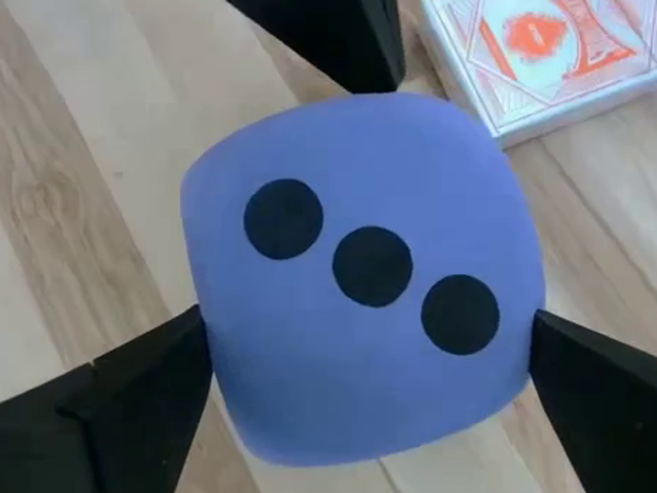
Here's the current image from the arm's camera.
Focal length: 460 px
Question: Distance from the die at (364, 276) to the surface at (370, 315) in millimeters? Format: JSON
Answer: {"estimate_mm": 8}

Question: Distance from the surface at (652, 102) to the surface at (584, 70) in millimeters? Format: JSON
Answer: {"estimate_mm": 41}

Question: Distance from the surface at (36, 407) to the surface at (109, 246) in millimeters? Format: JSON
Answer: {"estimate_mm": 138}

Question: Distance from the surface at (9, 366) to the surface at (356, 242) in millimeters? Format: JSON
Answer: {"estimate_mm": 161}

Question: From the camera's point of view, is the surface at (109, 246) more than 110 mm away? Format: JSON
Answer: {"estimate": true}

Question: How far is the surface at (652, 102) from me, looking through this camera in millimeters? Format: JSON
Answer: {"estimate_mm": 188}

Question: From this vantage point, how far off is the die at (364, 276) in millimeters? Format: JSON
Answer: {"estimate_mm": 97}

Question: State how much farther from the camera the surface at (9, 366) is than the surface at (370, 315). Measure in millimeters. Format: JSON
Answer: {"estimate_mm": 83}

